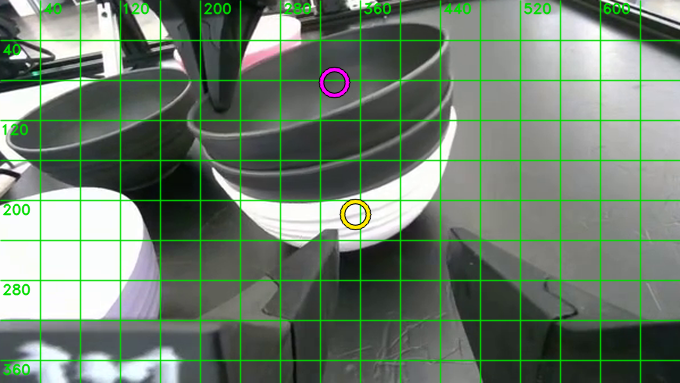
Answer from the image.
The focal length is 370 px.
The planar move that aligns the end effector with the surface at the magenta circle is 3 cm to the left and 3 cm up.
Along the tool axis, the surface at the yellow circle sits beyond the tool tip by 7 cm.
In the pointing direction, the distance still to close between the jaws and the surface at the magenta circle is 20 cm.
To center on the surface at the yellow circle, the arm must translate left.
